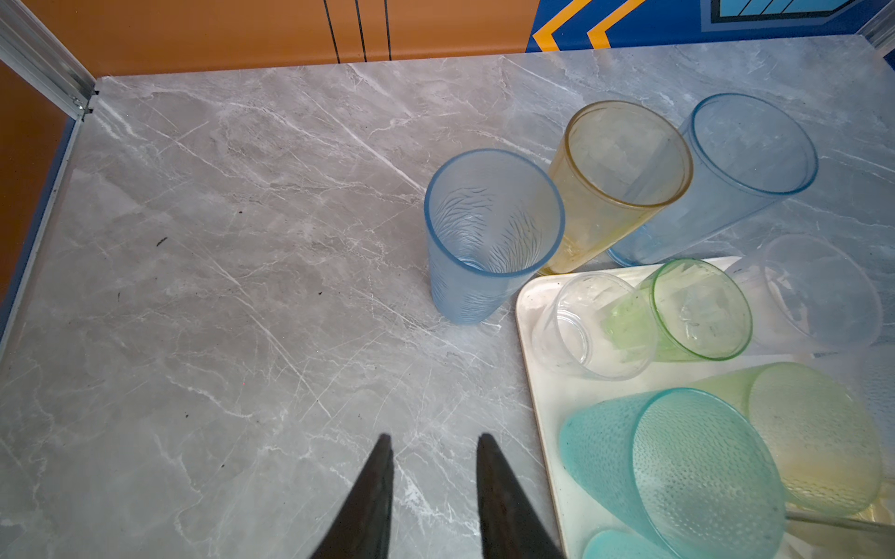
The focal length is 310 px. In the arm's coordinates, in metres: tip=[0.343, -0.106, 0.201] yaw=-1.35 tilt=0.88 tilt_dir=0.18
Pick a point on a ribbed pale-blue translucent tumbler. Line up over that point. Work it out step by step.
Ribbed pale-blue translucent tumbler: at (495, 214)
Spot straight below the gripper: (422, 434)
Offset right in the image ≈ 0.055 m
Offset up in the image ≈ 0.150 m
Image right, in the arm's axes = (cos(yaw), sin(yaw)) = (cos(-1.35), sin(-1.35)) = (0.219, -0.976)
Image up, in the arm's axes = (-sin(yaw), cos(yaw)) = (0.976, 0.219)
Move = offset right · image right + offset up · image up = 0.055 · (0.219, -0.976) + 0.150 · (0.976, 0.219) = (0.158, -0.021) m
Goal = tip + move = (0.343, -0.106) + (0.158, -0.021) = (0.501, -0.127) m
Length of the move = √(0.158² + (-0.021)²) = 0.159 m
Lined up before the move (within 0.02 m)? 0.159 ≥ 0.02, so no
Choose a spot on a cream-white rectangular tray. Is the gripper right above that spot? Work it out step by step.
Cream-white rectangular tray: at (561, 394)
Spot straight below the gripper: (422, 434)
Offset right in the image ≈ 0.123 m
Offset up in the image ≈ 0.030 m
Image right, in the arm's axes = (cos(yaw), sin(yaw)) = (cos(-1.35), sin(-1.35)) = (0.219, -0.976)
Image up, in the arm's axes = (-sin(yaw), cos(yaw)) = (0.976, 0.219)
Move = offset right · image right + offset up · image up = 0.123 · (0.219, -0.976) + 0.030 · (0.976, 0.219) = (0.056, -0.113) m
Goal = tip + move = (0.343, -0.106) + (0.056, -0.113) = (0.399, -0.219) m
Length of the move = √(0.056² + (-0.113)²) = 0.126 m
Lined up (within 0.02 m)? 0.126 ≥ 0.02, so no
